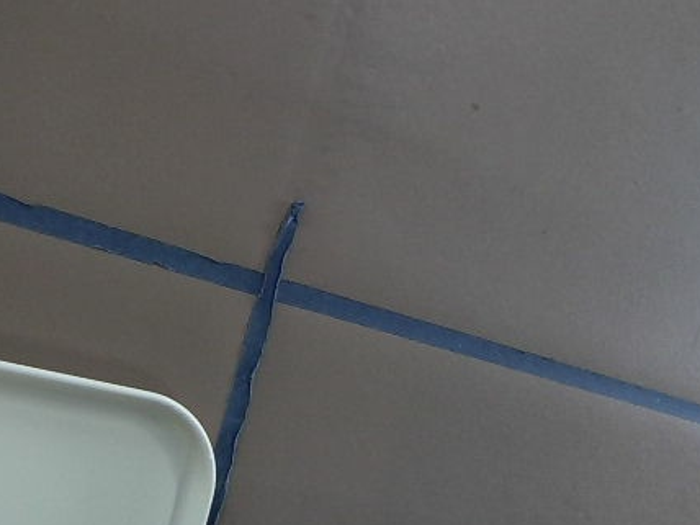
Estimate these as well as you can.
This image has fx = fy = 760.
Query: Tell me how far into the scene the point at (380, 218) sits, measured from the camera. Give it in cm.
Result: I'd estimate 34.2 centimeters.
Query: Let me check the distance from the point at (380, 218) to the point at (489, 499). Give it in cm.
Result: Around 14.6 centimeters.
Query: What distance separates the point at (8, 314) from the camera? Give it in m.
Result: About 0.270 meters from the camera.
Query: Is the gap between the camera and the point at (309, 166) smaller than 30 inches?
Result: yes
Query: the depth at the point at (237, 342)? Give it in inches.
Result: 12.3 inches from the camera.
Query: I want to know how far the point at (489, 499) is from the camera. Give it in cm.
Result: I'd estimate 37.1 centimeters.
